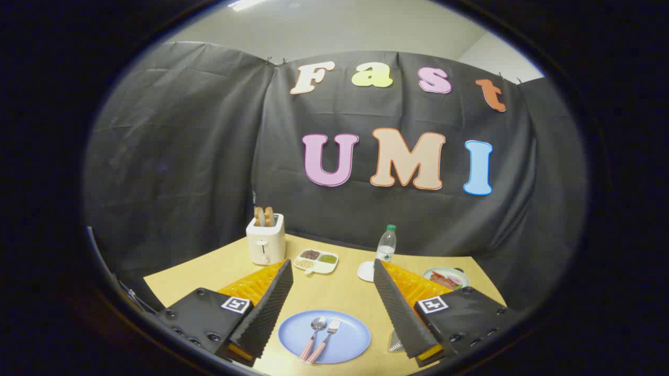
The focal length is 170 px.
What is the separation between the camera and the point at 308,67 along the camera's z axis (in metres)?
0.89

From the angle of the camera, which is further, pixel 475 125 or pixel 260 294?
pixel 475 125

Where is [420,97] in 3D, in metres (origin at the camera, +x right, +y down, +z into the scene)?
(0.455, -0.566, 0.719)

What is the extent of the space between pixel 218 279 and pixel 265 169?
0.76 m

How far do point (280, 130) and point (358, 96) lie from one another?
1.628 ft

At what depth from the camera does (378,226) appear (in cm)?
80.9

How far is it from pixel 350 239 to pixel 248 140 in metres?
0.90

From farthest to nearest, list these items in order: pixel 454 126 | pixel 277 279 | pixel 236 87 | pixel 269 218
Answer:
pixel 236 87 → pixel 454 126 → pixel 269 218 → pixel 277 279

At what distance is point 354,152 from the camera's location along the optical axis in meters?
0.84

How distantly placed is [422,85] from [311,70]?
70.8 centimetres

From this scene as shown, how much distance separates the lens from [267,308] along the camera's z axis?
0.07 meters

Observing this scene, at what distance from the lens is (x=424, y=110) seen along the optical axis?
2.362ft

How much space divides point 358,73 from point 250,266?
1230 millimetres

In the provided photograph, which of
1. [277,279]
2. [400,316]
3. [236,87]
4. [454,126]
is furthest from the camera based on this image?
[236,87]

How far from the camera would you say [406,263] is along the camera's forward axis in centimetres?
60.6

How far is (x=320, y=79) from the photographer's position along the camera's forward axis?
868 mm

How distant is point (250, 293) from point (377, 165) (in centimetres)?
79.6

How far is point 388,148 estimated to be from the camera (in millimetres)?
786

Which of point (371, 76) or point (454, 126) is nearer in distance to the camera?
point (454, 126)

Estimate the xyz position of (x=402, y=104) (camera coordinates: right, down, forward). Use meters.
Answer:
(0.347, -0.501, 0.749)

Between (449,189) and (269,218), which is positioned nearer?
(269,218)

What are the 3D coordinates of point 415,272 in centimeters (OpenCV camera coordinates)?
(31.1, 37.0, 53.5)

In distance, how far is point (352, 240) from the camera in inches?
33.42
